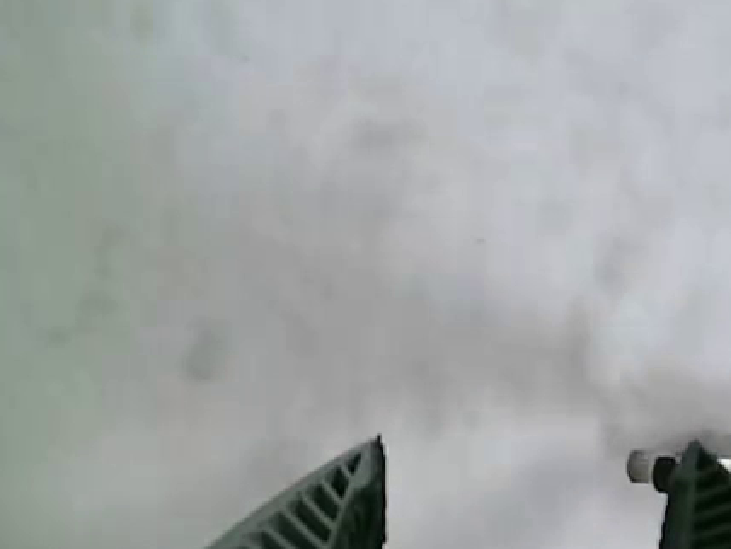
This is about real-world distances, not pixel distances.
The distance from pixel (x=581, y=48) to pixel (x=428, y=428) is 7.1 centimetres.
The distance from the camera to pixel (x=120, y=29) is 14.2 centimetres.
From where the picture was taken, pixel (x=709, y=94) is about 12.8 centimetres away.
